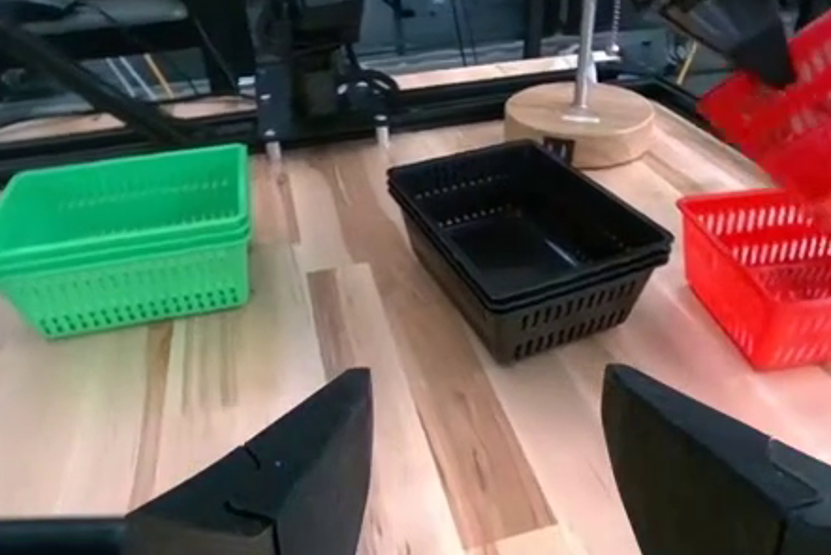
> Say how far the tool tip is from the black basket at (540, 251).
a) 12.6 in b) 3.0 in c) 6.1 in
a
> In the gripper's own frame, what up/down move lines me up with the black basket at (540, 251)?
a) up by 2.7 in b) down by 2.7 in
b
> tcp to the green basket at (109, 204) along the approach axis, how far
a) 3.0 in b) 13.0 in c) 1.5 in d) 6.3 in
b
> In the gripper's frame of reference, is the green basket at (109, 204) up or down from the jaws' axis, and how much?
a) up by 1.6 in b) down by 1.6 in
b
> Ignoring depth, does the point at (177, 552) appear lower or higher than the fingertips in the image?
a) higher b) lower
b
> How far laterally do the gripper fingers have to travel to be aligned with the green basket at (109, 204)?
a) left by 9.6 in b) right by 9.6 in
a
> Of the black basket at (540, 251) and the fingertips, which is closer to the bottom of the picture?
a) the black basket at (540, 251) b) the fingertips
b
